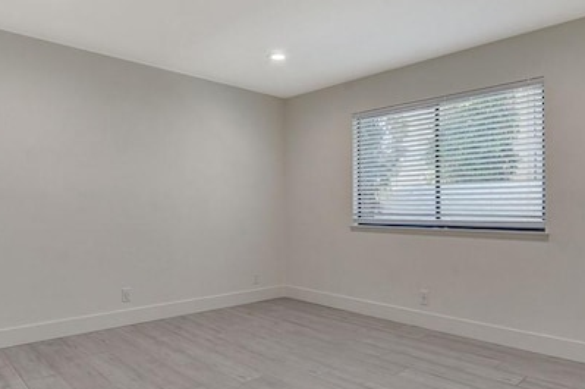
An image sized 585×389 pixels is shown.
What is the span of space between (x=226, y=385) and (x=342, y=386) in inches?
30.1

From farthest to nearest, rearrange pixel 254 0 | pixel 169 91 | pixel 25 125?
pixel 169 91 > pixel 25 125 > pixel 254 0

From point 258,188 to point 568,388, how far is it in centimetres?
371

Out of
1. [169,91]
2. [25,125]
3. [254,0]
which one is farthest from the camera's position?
[169,91]

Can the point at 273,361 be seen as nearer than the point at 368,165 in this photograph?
Yes

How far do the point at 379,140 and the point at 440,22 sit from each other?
5.02 feet

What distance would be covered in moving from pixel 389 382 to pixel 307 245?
2699mm

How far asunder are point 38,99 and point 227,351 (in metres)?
2.75

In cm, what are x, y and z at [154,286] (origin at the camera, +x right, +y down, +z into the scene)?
(-145, 97, 434)

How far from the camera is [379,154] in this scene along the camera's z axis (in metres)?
4.66

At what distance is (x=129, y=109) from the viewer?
4.26 metres

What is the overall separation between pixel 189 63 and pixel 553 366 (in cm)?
416

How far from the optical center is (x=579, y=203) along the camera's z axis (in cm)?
324

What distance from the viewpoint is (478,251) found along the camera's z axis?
3789 mm

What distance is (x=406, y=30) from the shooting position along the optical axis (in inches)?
138

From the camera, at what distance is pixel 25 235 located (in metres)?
3.56

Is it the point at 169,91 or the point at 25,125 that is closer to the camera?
the point at 25,125

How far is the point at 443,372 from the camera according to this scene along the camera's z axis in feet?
9.74

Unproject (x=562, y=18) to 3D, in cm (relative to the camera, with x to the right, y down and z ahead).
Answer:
(206, -134, 328)

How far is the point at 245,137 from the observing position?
207 inches

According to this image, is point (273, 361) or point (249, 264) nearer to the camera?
point (273, 361)

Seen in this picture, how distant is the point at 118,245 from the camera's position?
4111 mm

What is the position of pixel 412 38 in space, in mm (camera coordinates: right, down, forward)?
(1035, -1336, 3680)
